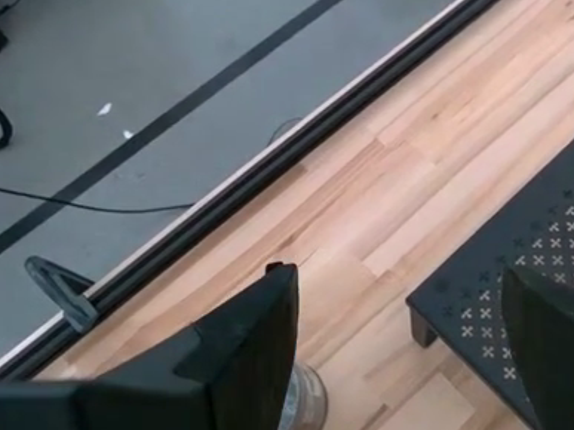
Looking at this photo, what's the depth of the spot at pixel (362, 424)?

It's about 39 cm away.

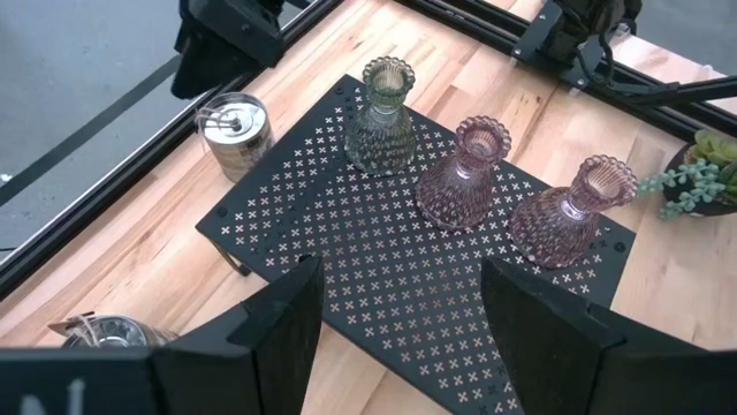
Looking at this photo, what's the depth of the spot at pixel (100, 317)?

It's about 32 cm away.

